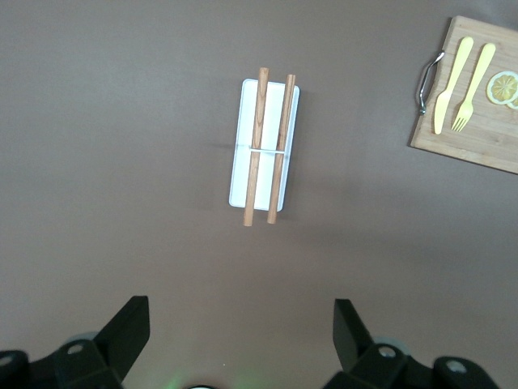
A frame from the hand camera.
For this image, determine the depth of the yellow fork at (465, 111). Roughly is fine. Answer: 584 millimetres.
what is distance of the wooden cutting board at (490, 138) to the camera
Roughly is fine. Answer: 603 millimetres.
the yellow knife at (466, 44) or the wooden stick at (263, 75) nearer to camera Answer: The wooden stick.
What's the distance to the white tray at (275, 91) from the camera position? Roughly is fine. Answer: 587 millimetres.
